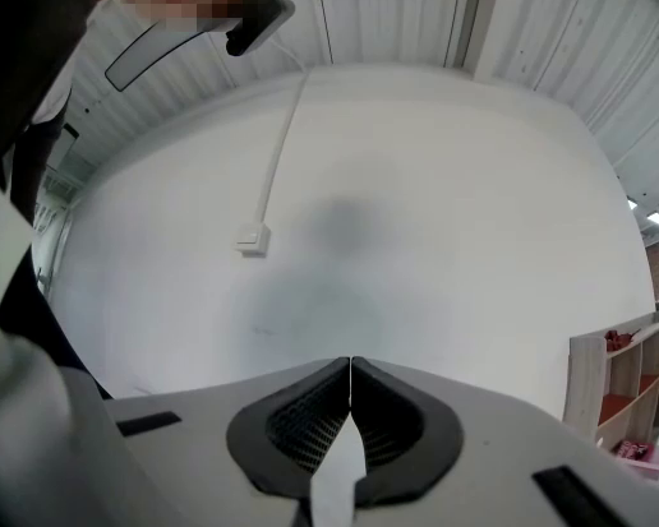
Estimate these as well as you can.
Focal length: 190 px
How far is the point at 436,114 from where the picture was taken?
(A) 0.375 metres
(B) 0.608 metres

B

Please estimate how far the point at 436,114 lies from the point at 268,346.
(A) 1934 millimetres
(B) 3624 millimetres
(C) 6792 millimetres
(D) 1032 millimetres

D

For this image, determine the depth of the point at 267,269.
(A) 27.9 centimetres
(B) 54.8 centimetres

B

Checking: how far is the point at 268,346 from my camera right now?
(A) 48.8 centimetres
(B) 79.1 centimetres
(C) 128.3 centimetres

A

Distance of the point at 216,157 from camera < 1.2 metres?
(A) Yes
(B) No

A

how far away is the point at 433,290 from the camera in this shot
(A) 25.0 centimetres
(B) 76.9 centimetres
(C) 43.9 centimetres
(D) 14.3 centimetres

C

